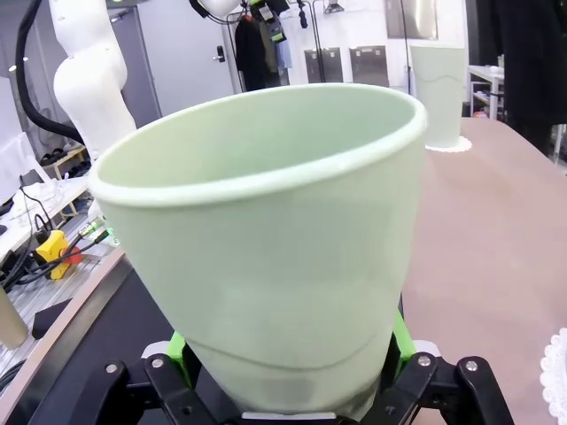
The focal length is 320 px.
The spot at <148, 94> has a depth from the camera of 154.1in.
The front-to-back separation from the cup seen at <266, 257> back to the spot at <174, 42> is 132.2in.
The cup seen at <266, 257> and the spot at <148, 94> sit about 183.4in from each other.
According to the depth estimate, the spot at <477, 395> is 2.8in from the camera.
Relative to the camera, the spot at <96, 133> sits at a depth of 19.1in.
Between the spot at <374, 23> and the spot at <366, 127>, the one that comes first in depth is the spot at <366, 127>.
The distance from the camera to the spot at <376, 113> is 3.5in.
